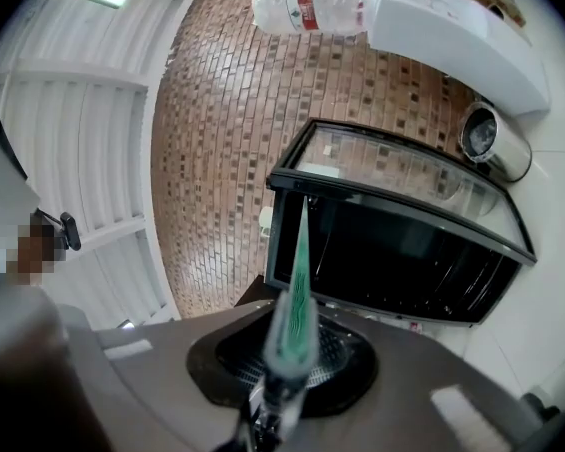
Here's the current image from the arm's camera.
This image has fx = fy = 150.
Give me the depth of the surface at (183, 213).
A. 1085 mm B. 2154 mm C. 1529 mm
A
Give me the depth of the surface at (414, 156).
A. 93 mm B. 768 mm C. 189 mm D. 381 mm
D
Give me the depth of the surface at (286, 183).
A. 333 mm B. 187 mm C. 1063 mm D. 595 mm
A
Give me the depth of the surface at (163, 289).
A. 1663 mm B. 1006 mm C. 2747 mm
A
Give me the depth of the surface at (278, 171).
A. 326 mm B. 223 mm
A
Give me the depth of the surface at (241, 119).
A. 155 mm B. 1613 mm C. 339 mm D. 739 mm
D
